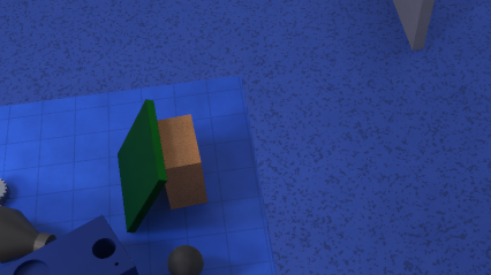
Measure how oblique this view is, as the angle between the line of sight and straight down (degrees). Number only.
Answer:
40
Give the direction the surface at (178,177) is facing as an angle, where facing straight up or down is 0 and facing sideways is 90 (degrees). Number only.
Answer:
90
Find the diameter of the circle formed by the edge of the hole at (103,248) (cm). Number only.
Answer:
2.7
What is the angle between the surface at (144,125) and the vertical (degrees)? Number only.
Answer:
33
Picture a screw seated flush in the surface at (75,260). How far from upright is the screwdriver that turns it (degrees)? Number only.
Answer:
0
